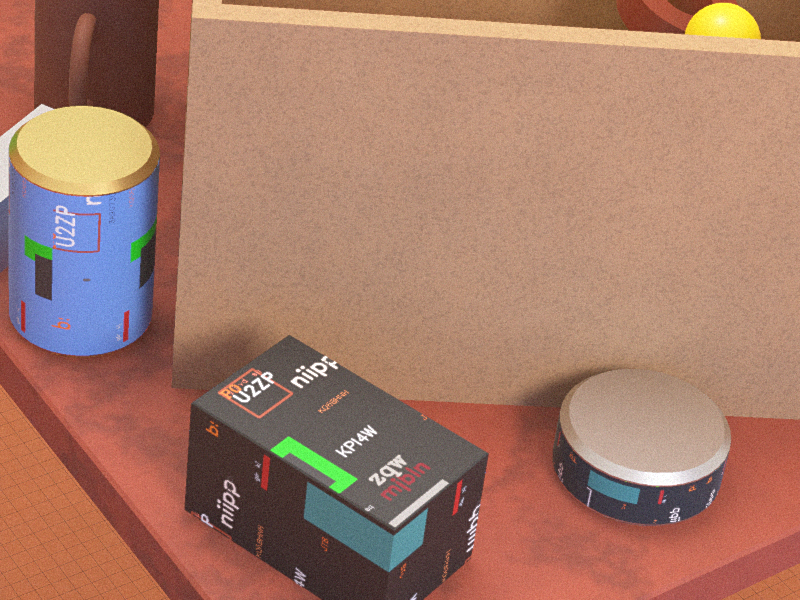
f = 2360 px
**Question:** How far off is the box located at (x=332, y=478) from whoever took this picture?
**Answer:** Maybe 105.3 centimetres.

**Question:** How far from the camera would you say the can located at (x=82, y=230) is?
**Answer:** The depth is 115.0 centimetres.

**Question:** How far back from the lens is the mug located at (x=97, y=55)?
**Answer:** The depth is 131.7 centimetres.

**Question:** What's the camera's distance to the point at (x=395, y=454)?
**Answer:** Around 107.0 centimetres.

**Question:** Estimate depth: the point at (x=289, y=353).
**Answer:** Around 111.8 centimetres.

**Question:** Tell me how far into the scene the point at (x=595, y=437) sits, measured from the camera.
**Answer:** Estimated at 114.5 centimetres.

